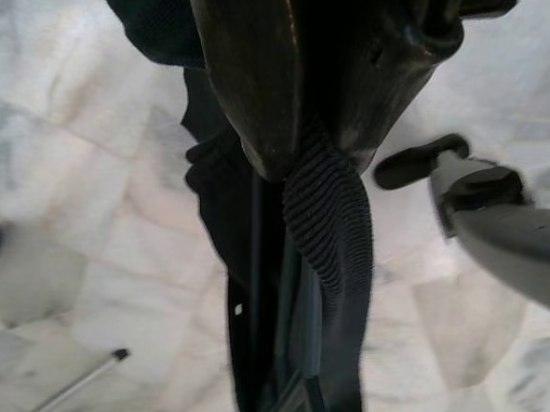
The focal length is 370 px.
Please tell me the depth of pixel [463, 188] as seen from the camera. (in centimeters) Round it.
The depth is 42 cm.
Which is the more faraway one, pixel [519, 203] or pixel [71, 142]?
Pixel [71, 142] is further.
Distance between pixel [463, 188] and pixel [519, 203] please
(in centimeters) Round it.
About 6 cm apart.
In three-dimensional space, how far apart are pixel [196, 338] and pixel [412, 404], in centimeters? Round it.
That's roughly 61 cm.
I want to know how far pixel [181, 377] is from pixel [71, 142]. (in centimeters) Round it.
roughly 66 cm
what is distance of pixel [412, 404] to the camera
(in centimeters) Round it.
Roughly 99 cm from the viewpoint.
